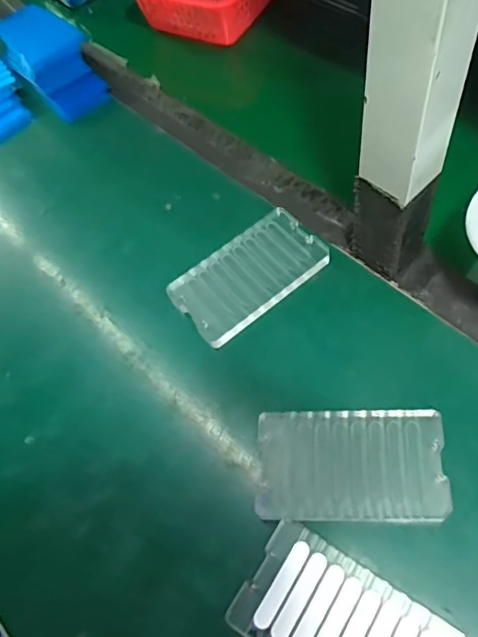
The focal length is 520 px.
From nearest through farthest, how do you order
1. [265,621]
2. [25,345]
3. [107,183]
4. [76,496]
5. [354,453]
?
[265,621] < [354,453] < [76,496] < [25,345] < [107,183]

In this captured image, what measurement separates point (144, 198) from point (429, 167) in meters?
0.268

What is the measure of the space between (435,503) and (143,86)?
1.659 ft

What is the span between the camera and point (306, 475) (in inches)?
13.39

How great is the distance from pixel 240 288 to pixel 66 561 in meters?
0.223

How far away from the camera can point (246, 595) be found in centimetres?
31.5

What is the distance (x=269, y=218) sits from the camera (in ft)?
1.469

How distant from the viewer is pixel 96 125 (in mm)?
555

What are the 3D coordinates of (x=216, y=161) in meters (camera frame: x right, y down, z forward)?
(-0.020, -0.152, 0.500)

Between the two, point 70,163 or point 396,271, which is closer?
point 396,271

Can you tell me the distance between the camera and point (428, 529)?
0.318 m

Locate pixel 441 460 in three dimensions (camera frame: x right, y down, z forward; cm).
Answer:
(13.2, 9.2, 33.1)

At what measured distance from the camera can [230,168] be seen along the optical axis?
0.495 metres

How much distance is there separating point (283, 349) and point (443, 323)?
0.403ft

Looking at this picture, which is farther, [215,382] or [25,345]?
[25,345]

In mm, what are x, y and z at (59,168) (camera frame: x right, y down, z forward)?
(-175, -149, 525)

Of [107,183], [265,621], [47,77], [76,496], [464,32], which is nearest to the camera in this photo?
[464,32]

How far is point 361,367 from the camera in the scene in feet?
1.261

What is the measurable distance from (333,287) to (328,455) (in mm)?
137

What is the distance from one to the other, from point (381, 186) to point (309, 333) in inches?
5.05

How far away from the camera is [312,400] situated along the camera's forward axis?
1.246 ft

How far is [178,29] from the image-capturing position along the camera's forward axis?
61.4 centimetres

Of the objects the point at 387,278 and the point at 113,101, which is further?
the point at 113,101
